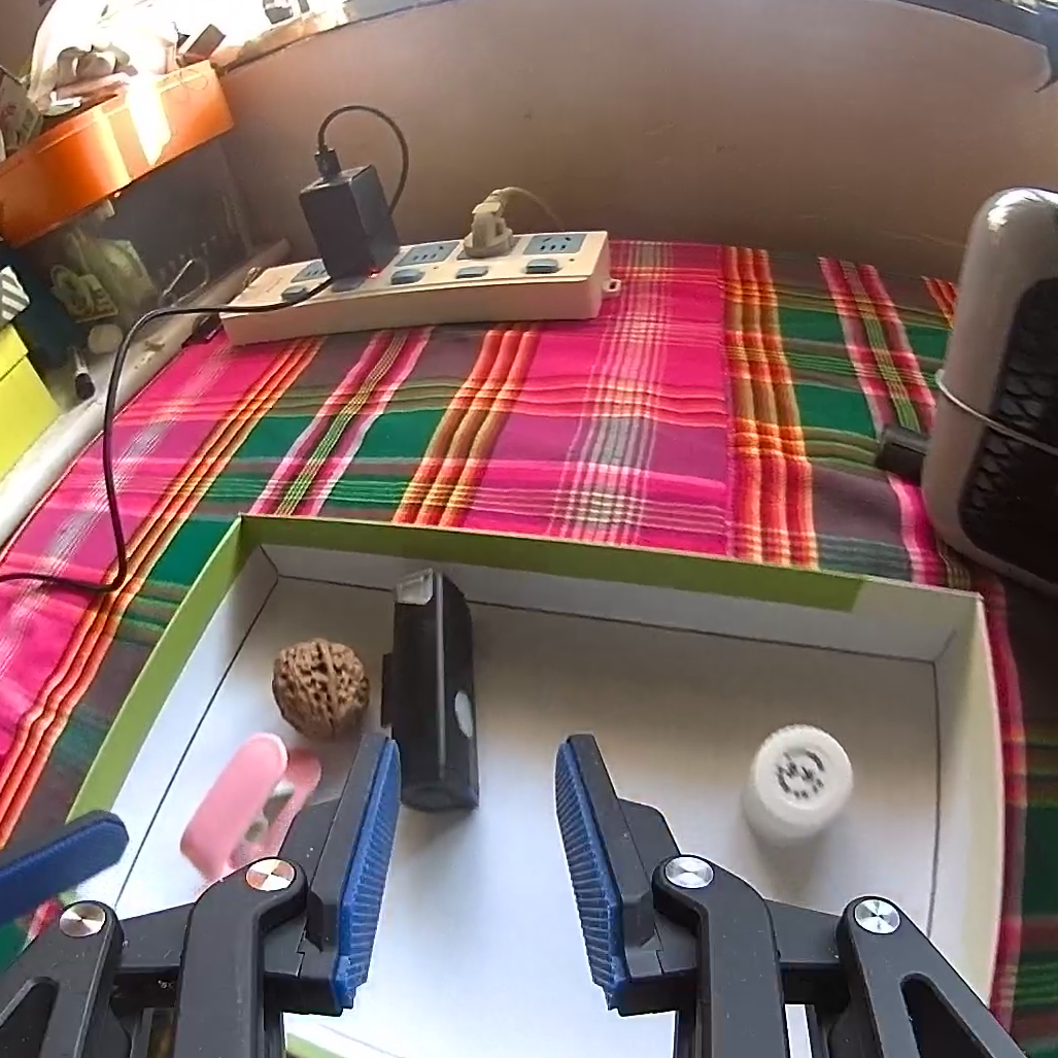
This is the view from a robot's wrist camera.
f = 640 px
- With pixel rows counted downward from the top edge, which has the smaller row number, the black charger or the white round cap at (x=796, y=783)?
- The black charger
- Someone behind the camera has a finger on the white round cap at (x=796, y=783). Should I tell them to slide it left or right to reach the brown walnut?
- Left
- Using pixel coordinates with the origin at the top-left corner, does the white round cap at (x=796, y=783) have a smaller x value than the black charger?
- No
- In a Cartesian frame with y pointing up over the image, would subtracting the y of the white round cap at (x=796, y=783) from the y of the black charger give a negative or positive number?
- Positive
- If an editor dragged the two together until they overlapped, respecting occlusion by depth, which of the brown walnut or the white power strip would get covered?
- The white power strip
